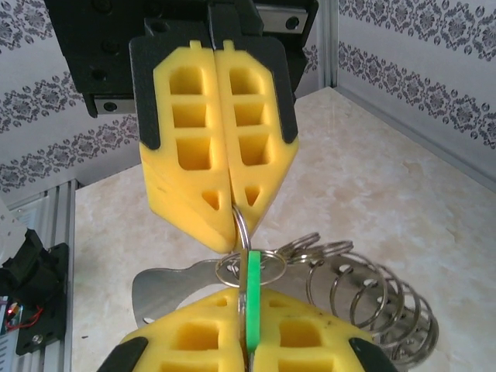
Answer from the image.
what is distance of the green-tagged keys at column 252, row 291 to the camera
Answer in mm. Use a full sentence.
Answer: The distance from the camera to the green-tagged keys at column 252, row 291 is 47 mm.
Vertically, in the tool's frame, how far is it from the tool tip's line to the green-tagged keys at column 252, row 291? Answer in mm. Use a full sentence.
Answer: The gripper's vertical error to the green-tagged keys at column 252, row 291, expressed in its own frame, is 38 mm up.
